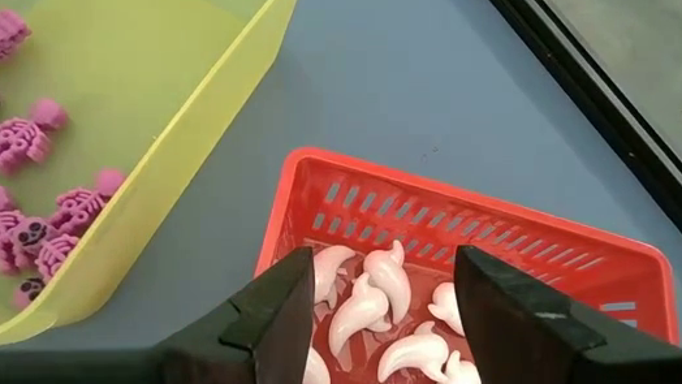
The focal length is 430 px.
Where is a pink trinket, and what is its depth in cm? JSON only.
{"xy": [81, 203], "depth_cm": 16.2}
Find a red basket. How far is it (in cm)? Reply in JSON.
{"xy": [350, 202], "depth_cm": 16.5}
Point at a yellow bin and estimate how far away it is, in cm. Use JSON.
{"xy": [147, 51], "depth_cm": 20.4}
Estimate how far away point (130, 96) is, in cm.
19.3
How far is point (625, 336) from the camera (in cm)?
6.2
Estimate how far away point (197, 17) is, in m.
0.22
